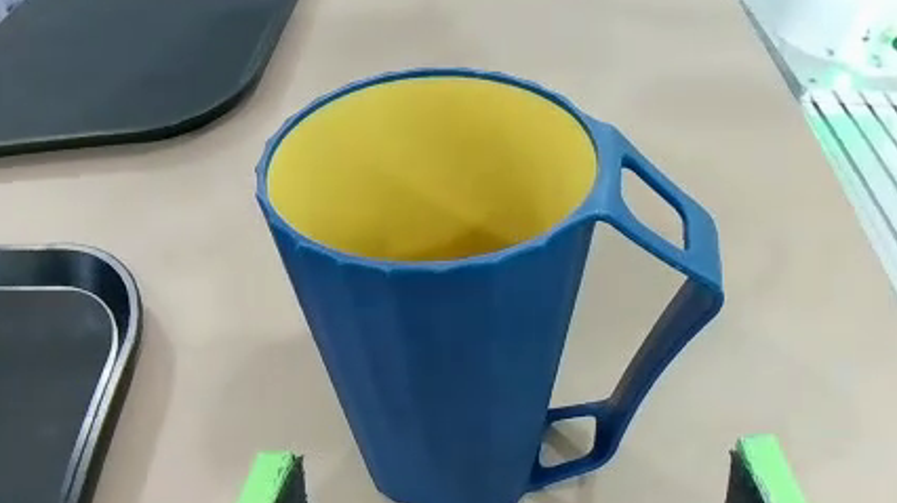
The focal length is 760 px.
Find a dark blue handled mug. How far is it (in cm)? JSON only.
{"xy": [436, 198], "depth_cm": 21.5}
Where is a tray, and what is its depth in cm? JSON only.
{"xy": [1, 350], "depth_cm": 26.6}
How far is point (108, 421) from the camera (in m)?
0.240
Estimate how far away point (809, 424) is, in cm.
25.3
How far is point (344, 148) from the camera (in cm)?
19.2
